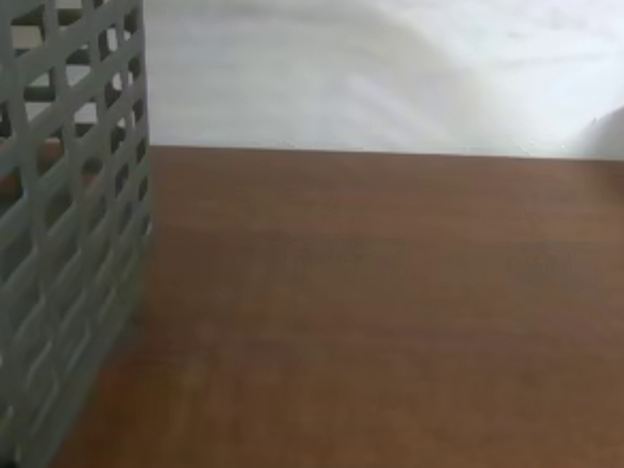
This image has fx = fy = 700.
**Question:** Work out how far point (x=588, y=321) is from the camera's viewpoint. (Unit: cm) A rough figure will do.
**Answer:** Point (x=588, y=321) sits about 40 centimeters away.

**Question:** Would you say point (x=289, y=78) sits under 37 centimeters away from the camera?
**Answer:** No

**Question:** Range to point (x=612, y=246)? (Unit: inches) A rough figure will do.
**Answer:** Somewhere near 19 inches.

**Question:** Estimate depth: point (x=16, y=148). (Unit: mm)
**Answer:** Approximately 244 millimeters.

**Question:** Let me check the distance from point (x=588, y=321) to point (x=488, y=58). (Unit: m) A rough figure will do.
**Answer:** Somewhere around 0.27 meters.

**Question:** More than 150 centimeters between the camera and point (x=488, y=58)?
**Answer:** No

